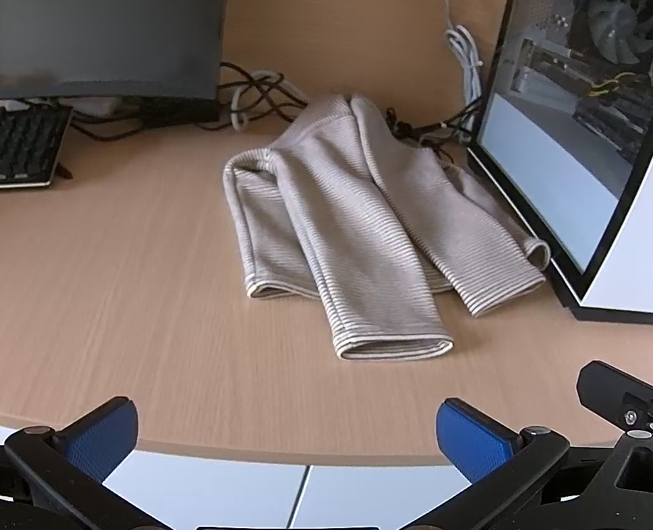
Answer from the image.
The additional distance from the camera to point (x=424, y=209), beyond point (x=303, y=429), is 0.22 m.
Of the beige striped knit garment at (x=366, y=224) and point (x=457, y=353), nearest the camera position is point (x=457, y=353).
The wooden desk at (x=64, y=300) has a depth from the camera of 0.32 m.
